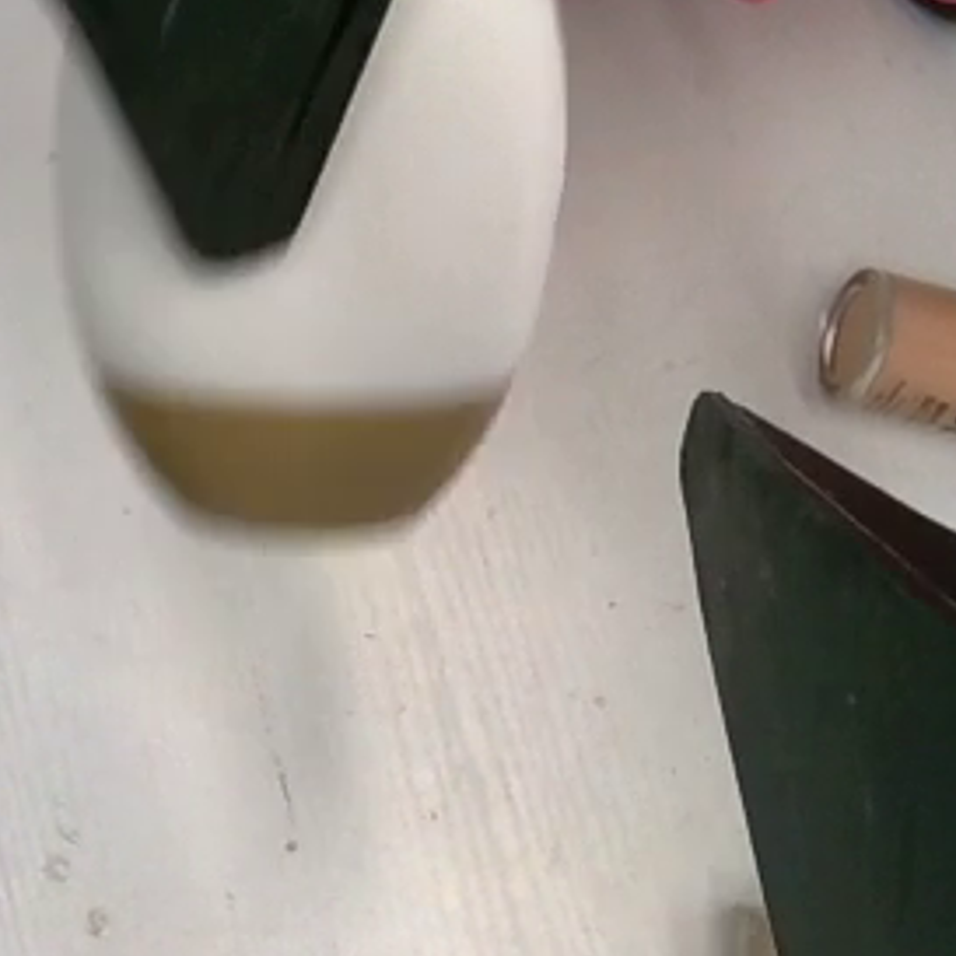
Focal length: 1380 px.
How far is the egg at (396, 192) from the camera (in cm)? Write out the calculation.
Physical span: about 6.7 cm
Opposite edges: (89, 362), (564, 100)
Span in pixels = sqrt((564 - 89)^2 + (362 - 100)^2) = 542 px
Depth = focal length * physical span / span in pixels = 1380 * 6.7 / 542 = 17.1 cm
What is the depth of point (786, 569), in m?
0.118
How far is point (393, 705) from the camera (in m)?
0.337
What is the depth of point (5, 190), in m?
0.362
